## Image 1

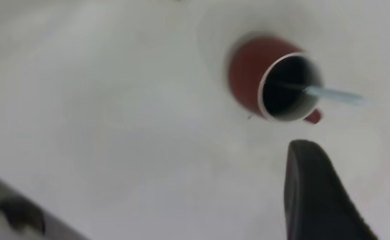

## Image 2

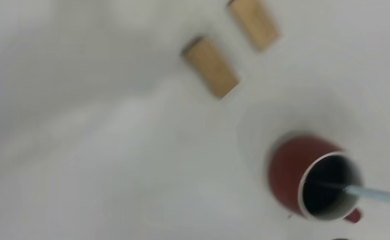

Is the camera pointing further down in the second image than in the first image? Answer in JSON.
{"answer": "no"}
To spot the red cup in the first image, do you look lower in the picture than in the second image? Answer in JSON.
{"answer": "no"}
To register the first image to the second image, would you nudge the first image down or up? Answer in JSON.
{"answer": "down"}
